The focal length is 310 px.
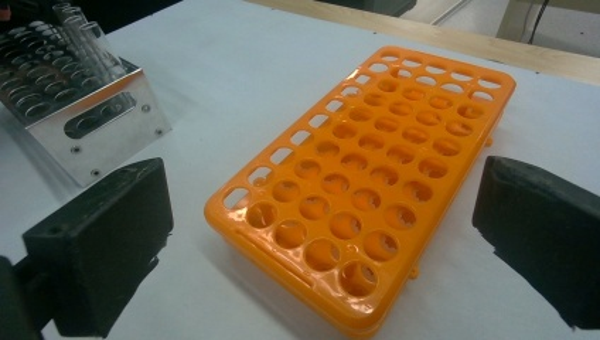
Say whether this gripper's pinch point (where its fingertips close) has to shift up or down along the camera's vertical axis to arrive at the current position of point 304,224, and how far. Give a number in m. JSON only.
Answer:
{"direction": "down", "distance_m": 0.025}

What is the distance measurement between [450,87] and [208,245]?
0.249 metres

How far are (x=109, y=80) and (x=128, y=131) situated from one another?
0.161 ft

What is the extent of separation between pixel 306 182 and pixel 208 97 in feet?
0.733

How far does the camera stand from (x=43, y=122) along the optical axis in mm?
240

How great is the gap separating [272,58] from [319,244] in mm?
312

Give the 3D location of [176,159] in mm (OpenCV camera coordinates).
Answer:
(-120, -10, 300)

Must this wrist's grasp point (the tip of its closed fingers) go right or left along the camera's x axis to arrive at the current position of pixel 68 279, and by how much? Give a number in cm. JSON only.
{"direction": "left", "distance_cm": 5.1}

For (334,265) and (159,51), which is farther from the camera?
(159,51)

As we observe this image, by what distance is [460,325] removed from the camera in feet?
0.590

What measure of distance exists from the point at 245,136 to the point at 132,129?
109mm

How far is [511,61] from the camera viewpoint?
1.265ft

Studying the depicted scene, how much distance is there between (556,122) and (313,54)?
0.908 feet

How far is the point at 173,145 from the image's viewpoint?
31.5cm

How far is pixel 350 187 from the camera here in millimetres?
194

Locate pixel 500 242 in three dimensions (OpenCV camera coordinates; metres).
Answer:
(0.049, 0.018, 0.075)

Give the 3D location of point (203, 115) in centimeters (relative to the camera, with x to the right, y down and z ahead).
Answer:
(-10.8, -6.1, 34.4)

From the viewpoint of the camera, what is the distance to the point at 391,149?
0.213 metres

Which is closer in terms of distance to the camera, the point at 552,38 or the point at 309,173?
the point at 309,173

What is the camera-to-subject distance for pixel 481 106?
23.0cm

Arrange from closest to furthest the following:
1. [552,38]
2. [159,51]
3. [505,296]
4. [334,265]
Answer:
[334,265], [505,296], [159,51], [552,38]

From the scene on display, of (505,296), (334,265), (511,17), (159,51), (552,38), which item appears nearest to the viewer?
(334,265)

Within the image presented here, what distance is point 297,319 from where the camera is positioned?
0.624 feet

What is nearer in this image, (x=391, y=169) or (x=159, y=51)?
(x=391, y=169)

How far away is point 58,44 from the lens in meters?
0.332

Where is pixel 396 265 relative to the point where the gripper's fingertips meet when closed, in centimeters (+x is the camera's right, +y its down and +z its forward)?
(4.1, 4.3, 4.5)

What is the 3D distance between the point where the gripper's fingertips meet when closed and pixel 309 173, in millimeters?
98
